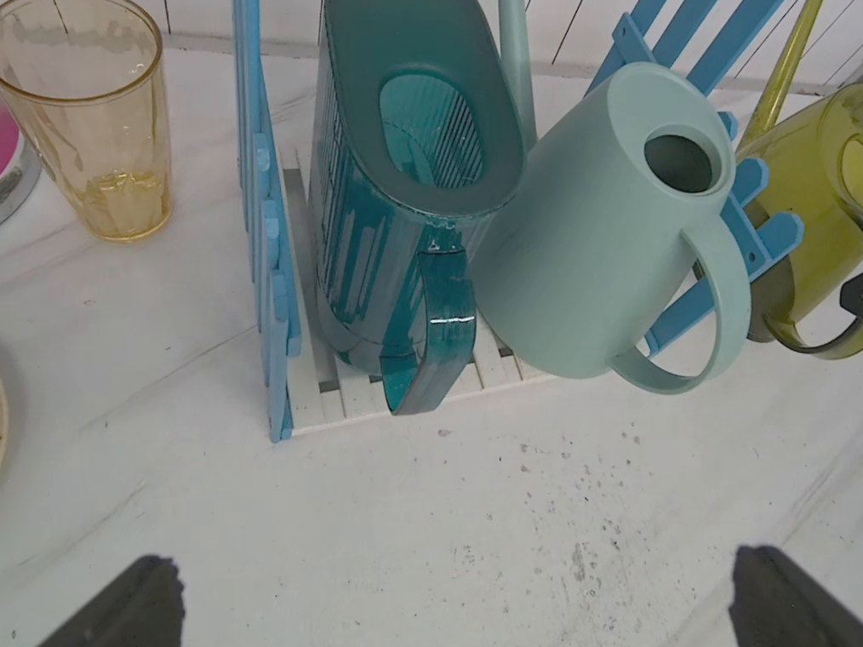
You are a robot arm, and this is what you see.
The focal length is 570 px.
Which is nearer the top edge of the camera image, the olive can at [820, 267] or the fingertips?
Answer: The olive can at [820, 267]
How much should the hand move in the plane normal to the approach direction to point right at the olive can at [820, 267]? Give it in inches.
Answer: 10.4 in to the right, then 3.9 in down
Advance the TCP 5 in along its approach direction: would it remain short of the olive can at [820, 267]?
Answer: Yes
